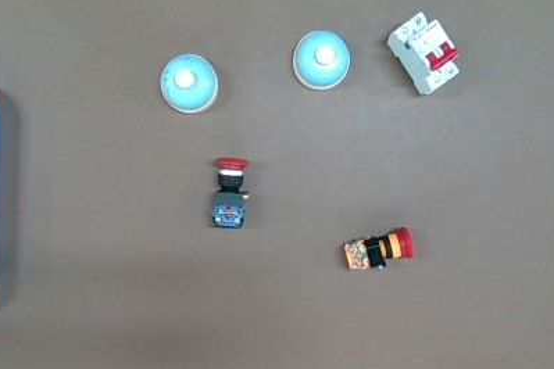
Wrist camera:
Q: Should a centred tool travel towards or away from the left side of the frame to grab the round light-blue bell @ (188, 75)?
A: Towards.
Q: Say the round light-blue bell is blown leftward. Does it drift toward the middle or the edge of the image?
A: The edge.
